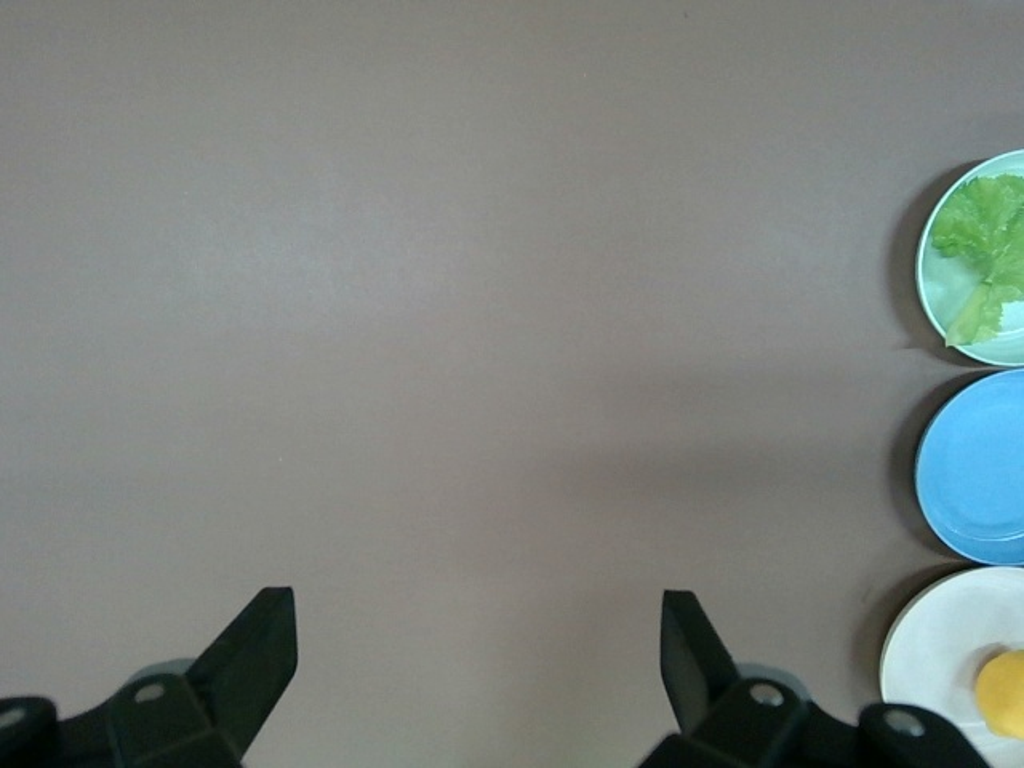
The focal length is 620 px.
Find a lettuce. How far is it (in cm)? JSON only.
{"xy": [980, 224], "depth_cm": 56.9}
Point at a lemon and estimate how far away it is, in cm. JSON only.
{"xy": [994, 695], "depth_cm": 62.0}
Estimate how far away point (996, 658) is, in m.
0.639
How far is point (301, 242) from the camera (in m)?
0.591
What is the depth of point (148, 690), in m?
0.104
